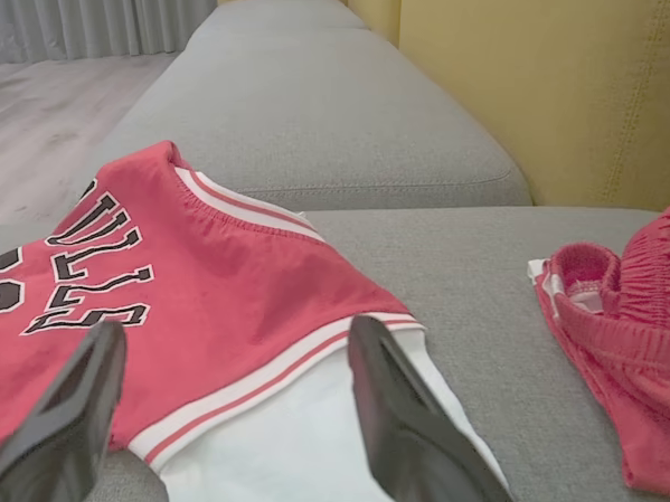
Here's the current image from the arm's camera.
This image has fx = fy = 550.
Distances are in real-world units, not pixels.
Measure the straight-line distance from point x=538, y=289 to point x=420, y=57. 103.6 cm
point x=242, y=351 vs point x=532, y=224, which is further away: Point x=532, y=224
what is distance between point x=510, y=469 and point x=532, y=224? 25.7 cm
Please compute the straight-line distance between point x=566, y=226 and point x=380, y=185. 21.5 cm
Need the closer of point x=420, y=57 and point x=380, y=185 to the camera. Point x=380, y=185
